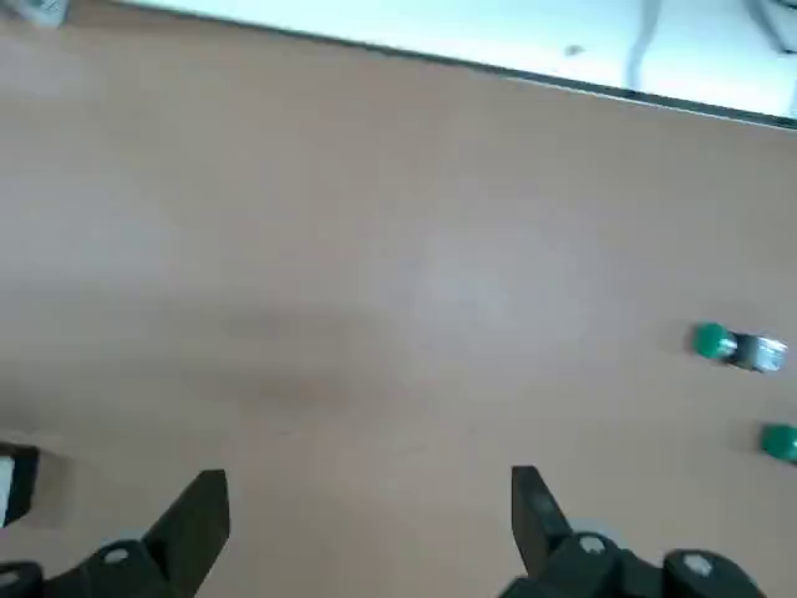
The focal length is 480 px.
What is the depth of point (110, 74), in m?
0.50
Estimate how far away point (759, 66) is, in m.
0.52
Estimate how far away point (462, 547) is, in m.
0.51
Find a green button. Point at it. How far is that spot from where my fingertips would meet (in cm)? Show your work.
Where the fingertips would meet: pixel (373, 470), depth ≈ 15.6 cm
Green button: pixel (776, 441), depth ≈ 50.4 cm
Ahead = object depth - fingertip depth = 50.4 - 15.6 = 34.8 cm
Right of the fingertips ≈ 40.5 cm
Down from the fingertips ≈ 9.3 cm
Distance = sqrt(ahead^2 + right^2 + down^2) = sqrt(34.8^2 + 40.5^2 + 9.3^2) = 54.2 cm
